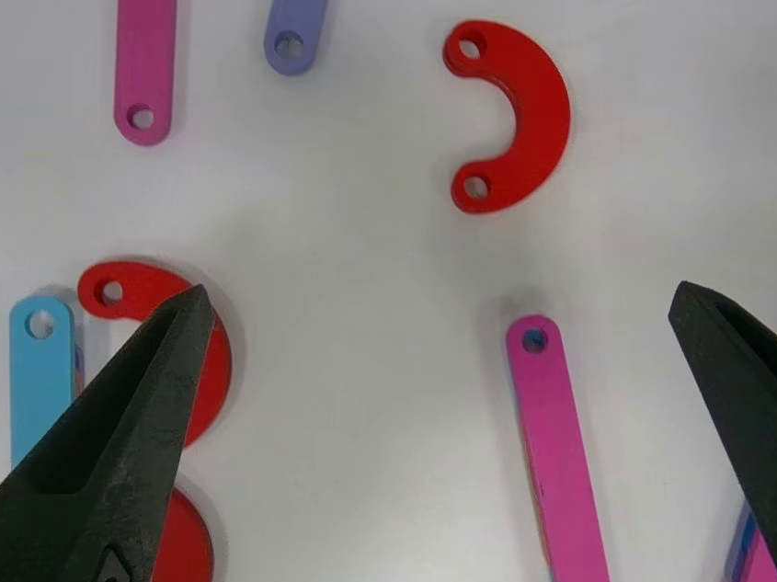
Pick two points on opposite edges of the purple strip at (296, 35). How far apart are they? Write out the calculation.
Actual size: about 1.9 cm
Edges: (266, 29), (319, 41)
Size in the image = sqrt((319 - 266)^2 + (41 - 29)^2) = 54 px
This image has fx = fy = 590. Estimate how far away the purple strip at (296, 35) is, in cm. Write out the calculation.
Depth = focal length * actual size / size in the image = 590 * 1.9 / 54 = 20.8 cm
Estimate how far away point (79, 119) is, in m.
0.207
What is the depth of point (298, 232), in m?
0.213
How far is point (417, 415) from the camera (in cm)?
21.8
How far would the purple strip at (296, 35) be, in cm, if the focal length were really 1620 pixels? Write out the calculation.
Depth = focal length * actual size / size in the image = 1620 * 1.9 / 54 = 57.0 cm
